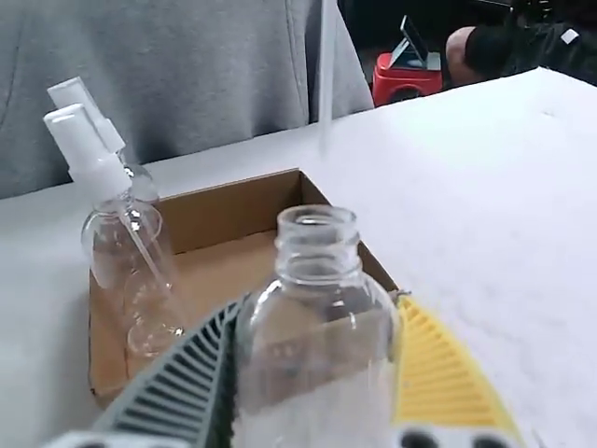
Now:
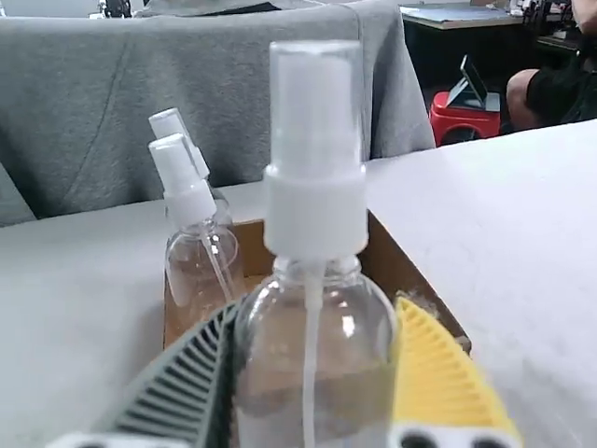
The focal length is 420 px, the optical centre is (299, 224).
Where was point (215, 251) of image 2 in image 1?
[136, 228]
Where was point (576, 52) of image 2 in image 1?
[510, 8]
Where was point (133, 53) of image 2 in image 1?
[38, 20]
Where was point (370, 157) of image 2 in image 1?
[309, 121]
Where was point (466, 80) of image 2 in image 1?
[407, 41]
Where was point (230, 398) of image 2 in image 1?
on the gripper
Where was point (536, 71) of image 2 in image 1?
[473, 28]
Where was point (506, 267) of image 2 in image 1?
[441, 221]
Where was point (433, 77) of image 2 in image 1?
[374, 38]
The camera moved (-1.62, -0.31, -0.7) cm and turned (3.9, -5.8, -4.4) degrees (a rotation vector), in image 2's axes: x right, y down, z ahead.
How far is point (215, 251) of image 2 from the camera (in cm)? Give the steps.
Match in image 1: (136, 228)
Lens distortion: small
Corrected for the turn = (136, 228) rotated by (-3.9, 5.8, 4.4) degrees = (182, 245)
Disparity in x = 182 - 215 = -33 px
Pixels from centre = 182 - 299 = -117 px
Depth = (focal length * move right - pixels from centre * move ahead) / disparity = (420 * (-1.62) - (-117) * (-0.7)) / (-33) = (-680.4 - 81.9) / (-33) = -762.3 / (-33) = 23.1 cm
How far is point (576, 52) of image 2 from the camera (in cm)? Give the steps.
Match in image 1: (510, 8)
Lens distortion: small
Corrected for the turn = (510, 8) rotated by (-3.9, 5.8, 4.4) degrees = (574, 50)
Disparity in x = 574 - 576 = -2 px, too small to triangulate
Estimated depth ≈ 127.3 cm
